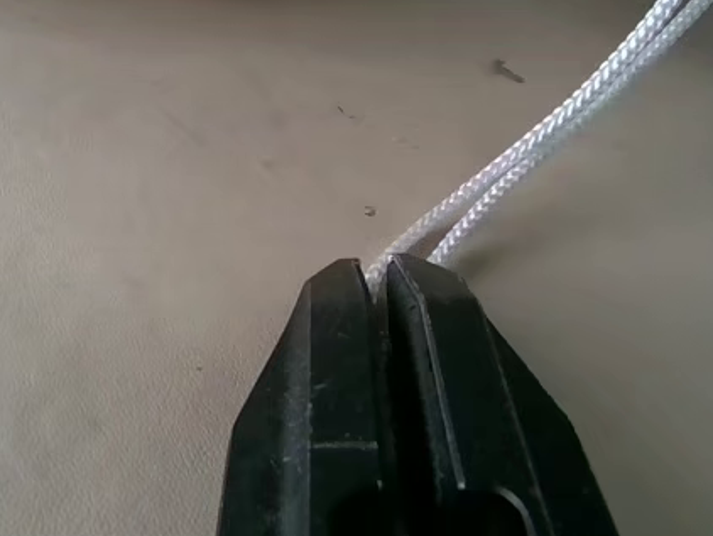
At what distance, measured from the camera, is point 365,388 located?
0.067 meters

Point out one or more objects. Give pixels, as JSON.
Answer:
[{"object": "thin white cord", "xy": [566, 109]}]

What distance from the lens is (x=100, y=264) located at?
10.5 cm

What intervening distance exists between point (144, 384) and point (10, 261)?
32 millimetres

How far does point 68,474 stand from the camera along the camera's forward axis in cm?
8.5

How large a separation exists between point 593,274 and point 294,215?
0.163ft

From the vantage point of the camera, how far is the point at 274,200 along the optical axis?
0.116 m

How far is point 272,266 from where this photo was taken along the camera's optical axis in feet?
0.355

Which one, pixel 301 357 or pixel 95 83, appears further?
pixel 95 83

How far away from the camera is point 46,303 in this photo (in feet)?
0.326

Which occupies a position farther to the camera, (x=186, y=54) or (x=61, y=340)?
(x=186, y=54)

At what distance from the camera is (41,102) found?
12.3 centimetres

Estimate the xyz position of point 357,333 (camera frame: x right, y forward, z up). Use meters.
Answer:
(0.000, 0.074, -0.007)

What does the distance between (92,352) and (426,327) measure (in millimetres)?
51

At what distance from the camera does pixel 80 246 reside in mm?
106

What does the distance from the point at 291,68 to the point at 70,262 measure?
0.059m

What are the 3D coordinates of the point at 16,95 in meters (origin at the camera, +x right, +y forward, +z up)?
(-0.066, 0.123, 0.033)
